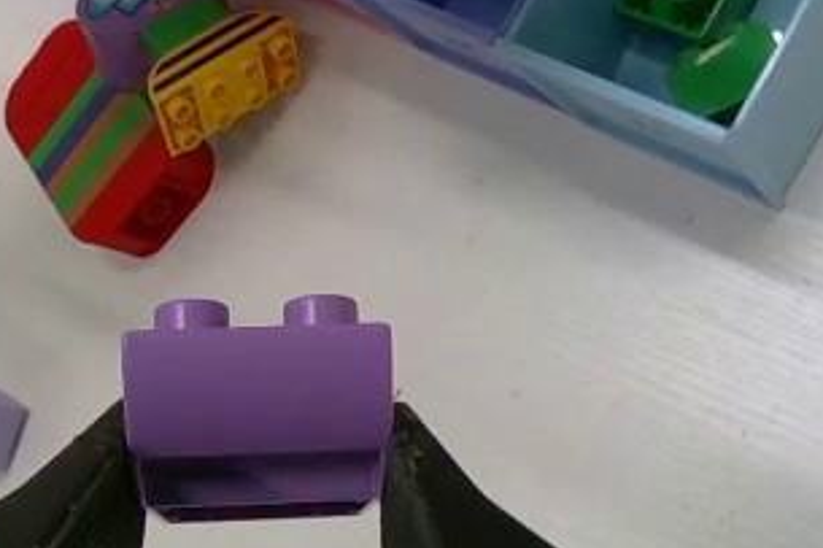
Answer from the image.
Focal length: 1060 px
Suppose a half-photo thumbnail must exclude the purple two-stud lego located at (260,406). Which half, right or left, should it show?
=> Right
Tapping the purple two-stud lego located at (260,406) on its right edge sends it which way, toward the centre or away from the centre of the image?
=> Away from the centre
